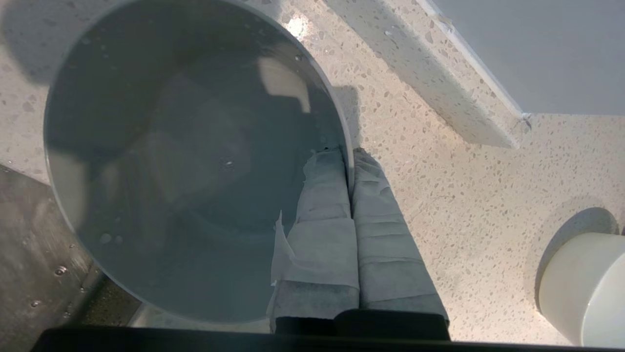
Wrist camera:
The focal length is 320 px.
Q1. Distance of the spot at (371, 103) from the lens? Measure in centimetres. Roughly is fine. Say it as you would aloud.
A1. Nineteen centimetres.

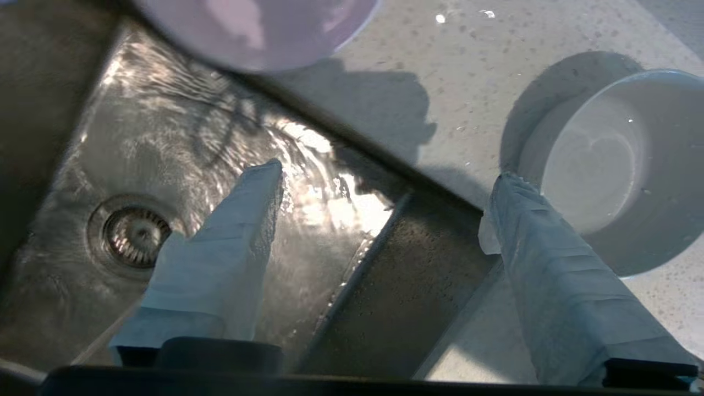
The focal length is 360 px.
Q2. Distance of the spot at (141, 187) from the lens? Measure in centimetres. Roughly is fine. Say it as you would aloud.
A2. Forty-five centimetres.

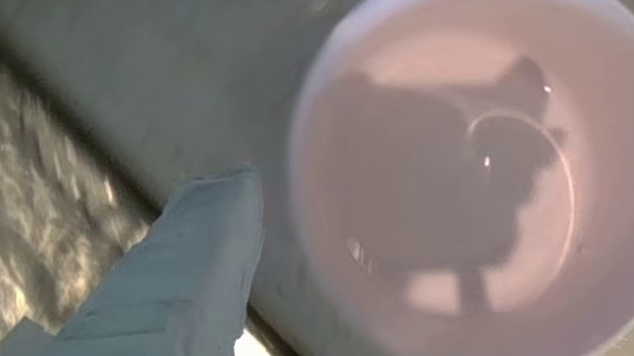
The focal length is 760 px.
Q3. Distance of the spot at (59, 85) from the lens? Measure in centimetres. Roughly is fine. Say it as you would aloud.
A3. Twenty-five centimetres.

